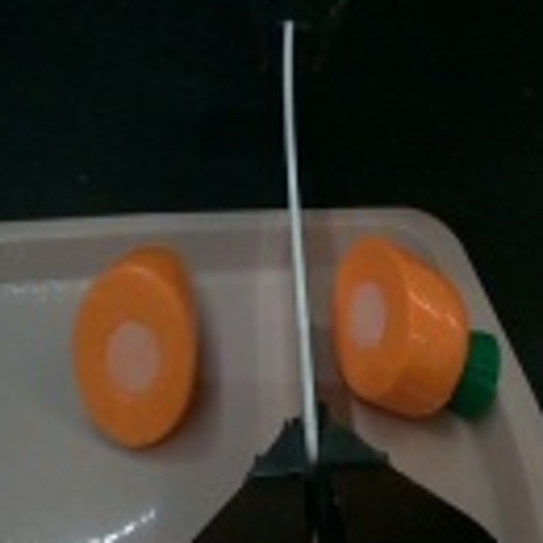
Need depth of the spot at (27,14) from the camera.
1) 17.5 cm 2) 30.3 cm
2

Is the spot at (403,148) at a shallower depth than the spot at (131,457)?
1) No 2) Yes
1

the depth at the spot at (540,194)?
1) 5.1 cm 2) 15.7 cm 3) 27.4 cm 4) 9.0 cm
3

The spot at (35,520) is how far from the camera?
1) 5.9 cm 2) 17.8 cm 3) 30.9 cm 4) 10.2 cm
2

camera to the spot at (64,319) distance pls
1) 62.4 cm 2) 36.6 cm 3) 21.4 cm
3

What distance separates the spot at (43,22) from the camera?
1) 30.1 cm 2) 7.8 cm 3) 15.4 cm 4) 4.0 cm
1

